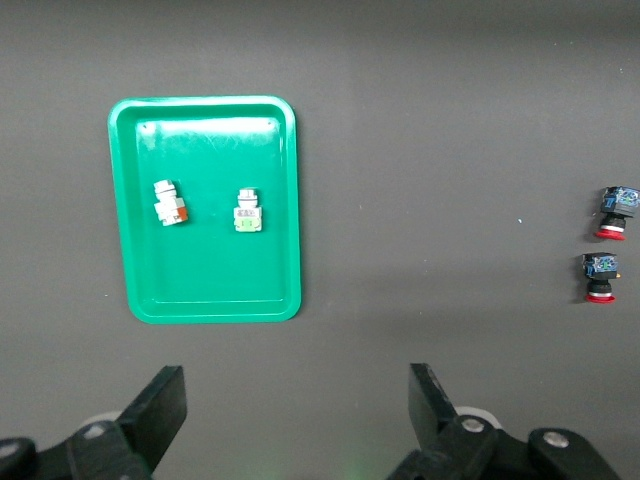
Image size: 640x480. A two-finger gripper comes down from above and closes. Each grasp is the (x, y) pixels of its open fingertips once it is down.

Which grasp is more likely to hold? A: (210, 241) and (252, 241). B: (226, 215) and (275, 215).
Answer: B

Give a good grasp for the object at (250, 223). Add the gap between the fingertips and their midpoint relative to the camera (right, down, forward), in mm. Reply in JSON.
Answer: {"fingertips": [[231, 208], [270, 208]], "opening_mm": 58, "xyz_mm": [-108, -53, 583]}

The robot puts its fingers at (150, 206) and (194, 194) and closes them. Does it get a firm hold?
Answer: Yes

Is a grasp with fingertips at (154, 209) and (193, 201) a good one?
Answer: Yes

